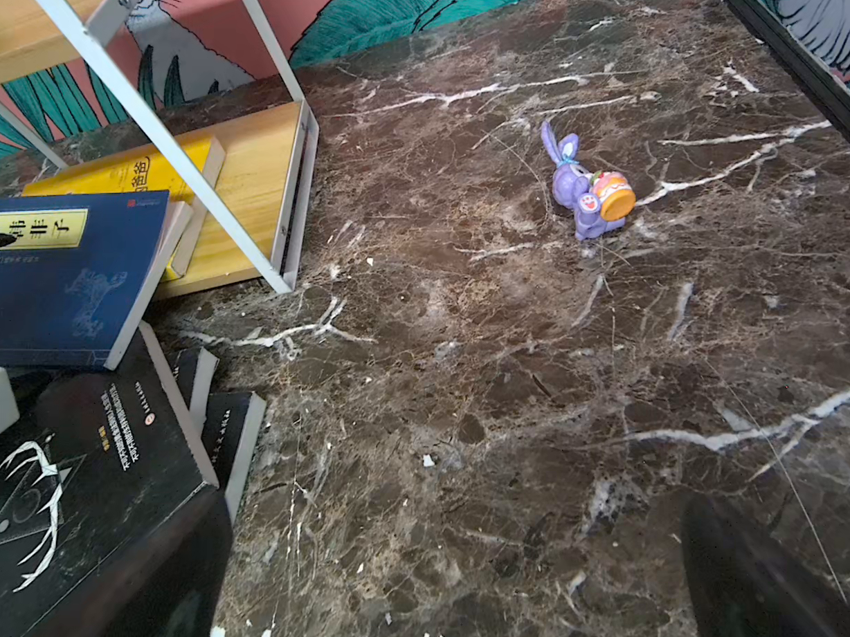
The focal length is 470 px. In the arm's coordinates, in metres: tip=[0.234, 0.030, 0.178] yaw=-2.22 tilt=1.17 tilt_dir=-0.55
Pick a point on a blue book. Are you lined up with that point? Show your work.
Blue book: at (57, 273)
Going straight down, the gripper lands at: (537, 609)
Gap right in the image ≈ -0.332 m
Gap up in the image ≈ 0.193 m
Image right, in the arm's axes = (cos(yaw), sin(yaw)) = (cos(-2.22), sin(-2.22)) = (-0.605, -0.797)
Image up, in the arm's axes = (-sin(yaw), cos(yaw)) = (0.797, -0.605)
Move = gap right × image right + gap up × image up = -0.332 × (-0.605, -0.797) + 0.193 × (0.797, -0.605) = (0.355, 0.148) m
Goal = tip + move = (0.234, 0.030) + (0.355, 0.148) = (0.589, 0.178) m
Distance to move = √(0.355² + 0.148²) = 0.385 m
Lined up (within 0.02 m)? 0.385 ≥ 0.02, so no
